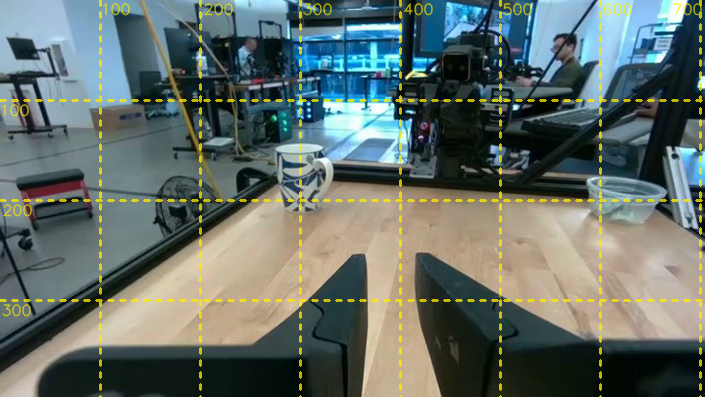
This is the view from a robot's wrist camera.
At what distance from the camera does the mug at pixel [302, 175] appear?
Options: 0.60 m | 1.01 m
0.60 m
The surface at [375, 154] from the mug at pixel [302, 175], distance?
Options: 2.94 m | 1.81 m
2.94 m
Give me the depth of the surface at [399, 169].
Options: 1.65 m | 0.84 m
0.84 m
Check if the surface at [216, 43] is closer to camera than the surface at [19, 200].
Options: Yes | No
No
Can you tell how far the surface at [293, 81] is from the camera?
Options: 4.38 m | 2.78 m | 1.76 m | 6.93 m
4.38 m
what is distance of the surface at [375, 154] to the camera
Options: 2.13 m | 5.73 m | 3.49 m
3.49 m
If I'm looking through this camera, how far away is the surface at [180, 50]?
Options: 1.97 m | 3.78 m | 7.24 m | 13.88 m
3.78 m
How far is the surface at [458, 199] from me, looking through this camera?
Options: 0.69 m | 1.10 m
0.69 m
